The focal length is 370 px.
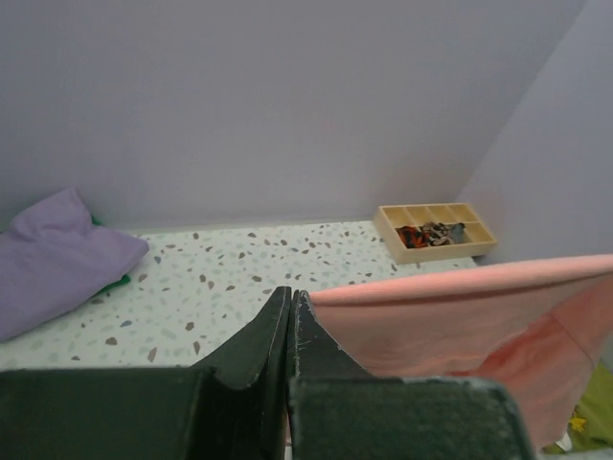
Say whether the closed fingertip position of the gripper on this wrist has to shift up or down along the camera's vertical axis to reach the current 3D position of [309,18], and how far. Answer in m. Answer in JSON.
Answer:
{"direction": "up", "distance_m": 0.386}

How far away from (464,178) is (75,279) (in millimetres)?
987

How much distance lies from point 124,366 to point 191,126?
43.8 centimetres

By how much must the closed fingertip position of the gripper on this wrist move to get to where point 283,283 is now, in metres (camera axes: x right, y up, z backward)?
(-0.056, -0.084, -0.665)

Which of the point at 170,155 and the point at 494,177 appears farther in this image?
the point at 494,177

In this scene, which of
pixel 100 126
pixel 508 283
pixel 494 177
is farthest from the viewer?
pixel 494 177

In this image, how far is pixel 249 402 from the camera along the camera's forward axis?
1.73 inches

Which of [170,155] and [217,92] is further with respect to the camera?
[170,155]

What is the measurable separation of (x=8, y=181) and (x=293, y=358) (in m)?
0.81

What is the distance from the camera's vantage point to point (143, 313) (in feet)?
2.25

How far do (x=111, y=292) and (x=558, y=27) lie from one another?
1072 mm

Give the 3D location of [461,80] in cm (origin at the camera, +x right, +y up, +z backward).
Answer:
(32.8, 33.8, -81.8)

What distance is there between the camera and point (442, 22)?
70.6cm

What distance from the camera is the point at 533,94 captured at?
0.90 metres

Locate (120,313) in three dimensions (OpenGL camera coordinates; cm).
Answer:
(-35.0, -14.7, -67.4)

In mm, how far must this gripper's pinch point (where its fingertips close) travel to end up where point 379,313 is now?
39

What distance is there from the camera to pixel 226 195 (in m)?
0.84

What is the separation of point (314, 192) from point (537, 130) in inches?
22.17

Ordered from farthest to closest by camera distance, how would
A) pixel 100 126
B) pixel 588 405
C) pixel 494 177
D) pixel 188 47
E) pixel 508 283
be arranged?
pixel 494 177 > pixel 588 405 > pixel 100 126 > pixel 188 47 > pixel 508 283

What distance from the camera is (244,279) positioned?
0.80 m

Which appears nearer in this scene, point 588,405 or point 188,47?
point 188,47

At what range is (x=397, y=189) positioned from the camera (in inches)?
40.05

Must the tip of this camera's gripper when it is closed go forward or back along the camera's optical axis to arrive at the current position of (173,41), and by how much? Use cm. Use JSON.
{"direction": "forward", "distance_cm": 43.7}

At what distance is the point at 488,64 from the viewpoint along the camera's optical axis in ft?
2.66

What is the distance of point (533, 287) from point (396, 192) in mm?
864

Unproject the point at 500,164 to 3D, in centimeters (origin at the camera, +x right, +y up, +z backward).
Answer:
(50.7, 18.5, -100.0)

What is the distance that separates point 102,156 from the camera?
68.6cm
